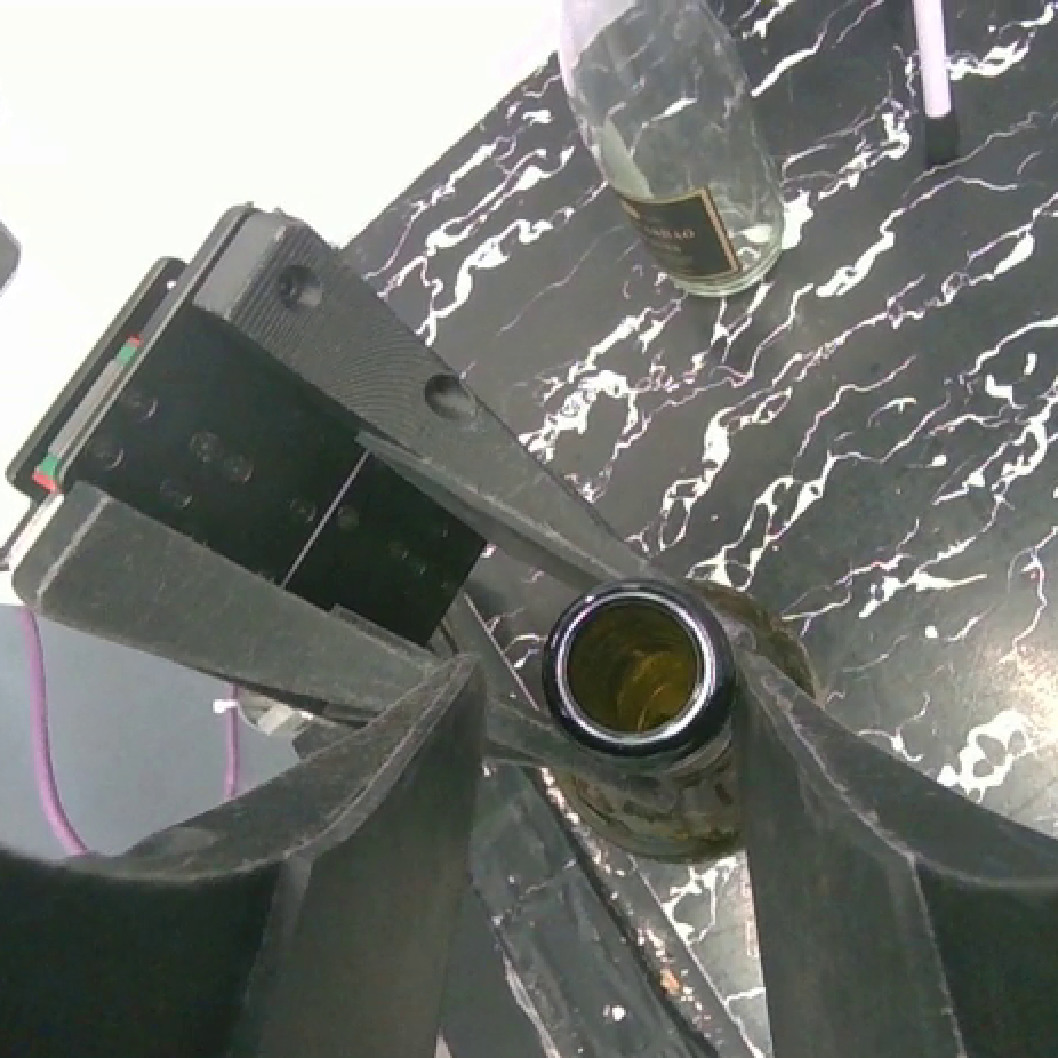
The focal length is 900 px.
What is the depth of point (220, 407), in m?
0.162
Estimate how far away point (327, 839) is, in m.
0.074
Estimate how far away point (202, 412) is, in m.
0.159
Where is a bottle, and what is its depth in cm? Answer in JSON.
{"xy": [656, 90], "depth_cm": 39.1}
